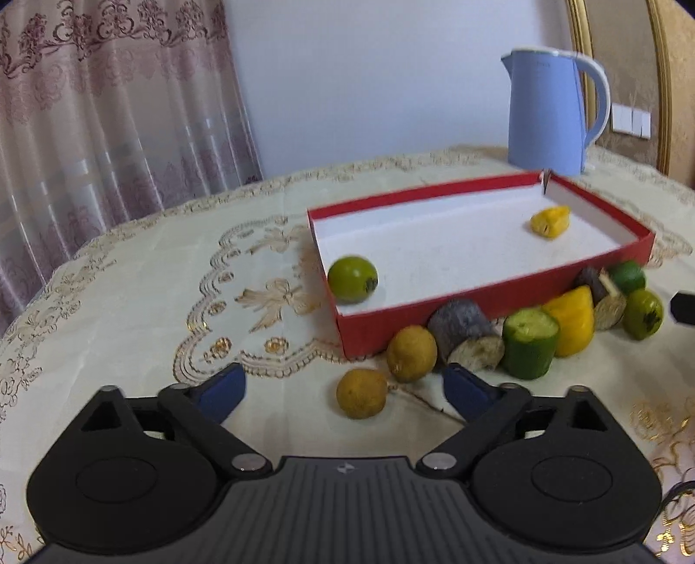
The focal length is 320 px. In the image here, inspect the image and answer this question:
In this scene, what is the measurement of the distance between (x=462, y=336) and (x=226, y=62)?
4.498 feet

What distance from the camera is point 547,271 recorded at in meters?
0.187

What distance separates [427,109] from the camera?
103.0 cm

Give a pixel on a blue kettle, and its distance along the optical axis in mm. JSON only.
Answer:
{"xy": [548, 110], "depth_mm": 408}

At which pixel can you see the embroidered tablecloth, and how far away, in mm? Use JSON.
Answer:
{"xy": [152, 303], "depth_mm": 293}

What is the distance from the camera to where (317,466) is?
0.195 feet

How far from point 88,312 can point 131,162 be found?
0.680 meters

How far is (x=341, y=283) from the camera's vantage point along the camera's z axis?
9.18 inches

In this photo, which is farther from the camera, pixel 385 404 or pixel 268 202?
pixel 268 202

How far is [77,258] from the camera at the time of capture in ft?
1.555

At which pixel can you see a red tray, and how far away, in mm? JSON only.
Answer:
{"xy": [486, 295], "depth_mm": 188}

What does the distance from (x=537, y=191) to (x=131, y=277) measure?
21.21 inches

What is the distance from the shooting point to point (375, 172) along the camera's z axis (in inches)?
21.17

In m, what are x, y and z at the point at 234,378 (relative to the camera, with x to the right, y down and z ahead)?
(-0.046, 0.038, 0.126)

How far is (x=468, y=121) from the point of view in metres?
1.023

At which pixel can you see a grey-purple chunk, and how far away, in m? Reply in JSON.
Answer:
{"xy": [466, 341], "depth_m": 0.160}

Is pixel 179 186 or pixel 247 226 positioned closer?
pixel 247 226

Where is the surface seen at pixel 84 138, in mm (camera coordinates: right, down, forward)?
(-683, -394, 576)

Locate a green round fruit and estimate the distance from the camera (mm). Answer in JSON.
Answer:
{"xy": [353, 279], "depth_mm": 231}

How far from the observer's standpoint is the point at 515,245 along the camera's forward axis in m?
0.279

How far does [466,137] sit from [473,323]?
1.134m

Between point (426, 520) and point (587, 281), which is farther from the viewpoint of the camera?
point (587, 281)
